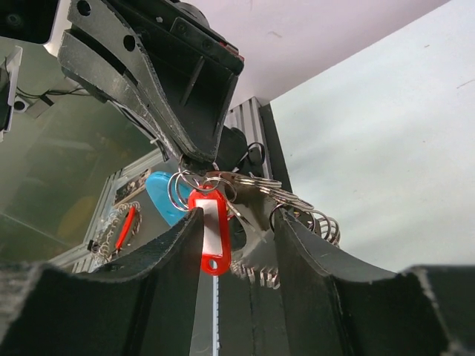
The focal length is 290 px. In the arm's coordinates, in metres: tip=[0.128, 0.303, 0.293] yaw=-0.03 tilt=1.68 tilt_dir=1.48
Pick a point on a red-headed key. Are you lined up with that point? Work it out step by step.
Red-headed key: pixel (208, 231)
Going straight down, the gripper lands at: (369, 352)
Error right in the picture ≈ -0.015 m
Error up in the picture ≈ -0.009 m (as if seen from straight overhead; perspective puts the point's pixel above the landing spot)
Picture right, in the arm's axes = (cos(yaw), sin(yaw)) = (cos(-0.03), sin(-0.03)) = (1.000, -0.030)
Picture up, in the arm's axes = (-sin(yaw), cos(yaw)) = (0.030, 1.000)
Move = error right * picture right + error up * picture up = -0.015 * (1.000, -0.030) + (-0.009) * (0.030, 1.000) = (-0.015, -0.009) m
Target = tip + move = (0.128, 0.303) + (-0.015, -0.009) = (0.113, 0.294) m
Length of the move = sqrt((-0.015)^2 + (-0.009)^2) = 0.017 m
Lined up (within 0.02 m)? 0.017 < 0.02, so yes
